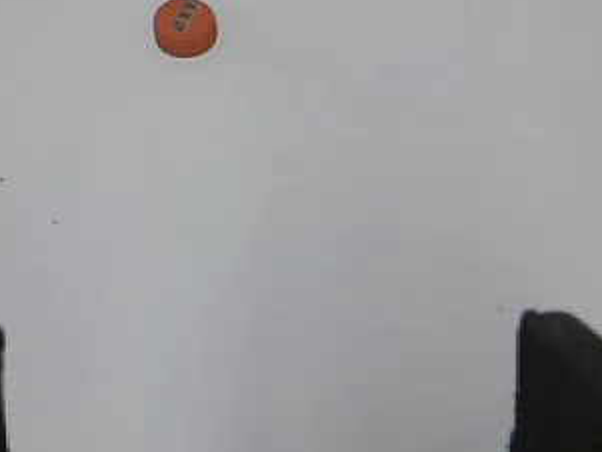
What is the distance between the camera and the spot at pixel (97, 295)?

Estimated at 37.6 cm.

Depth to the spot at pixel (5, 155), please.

I'd say 41.4 cm.

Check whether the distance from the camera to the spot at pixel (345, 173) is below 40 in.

Yes

